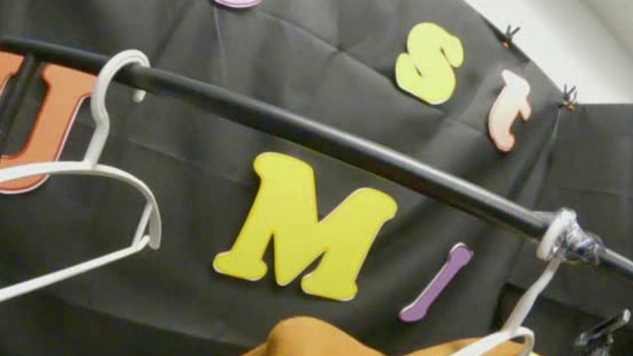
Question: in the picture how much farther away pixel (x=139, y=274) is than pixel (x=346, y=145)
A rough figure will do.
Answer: Approx. 393 millimetres

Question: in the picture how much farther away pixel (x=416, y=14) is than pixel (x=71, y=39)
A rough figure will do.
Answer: Approx. 284 millimetres

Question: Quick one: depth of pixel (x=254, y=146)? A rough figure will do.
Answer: Approx. 658 millimetres

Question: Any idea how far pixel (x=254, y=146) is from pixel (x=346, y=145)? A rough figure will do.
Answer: Approx. 484 millimetres

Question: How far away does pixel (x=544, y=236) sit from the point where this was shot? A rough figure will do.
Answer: Approx. 174 millimetres

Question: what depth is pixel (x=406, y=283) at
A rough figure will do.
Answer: Approx. 841 millimetres

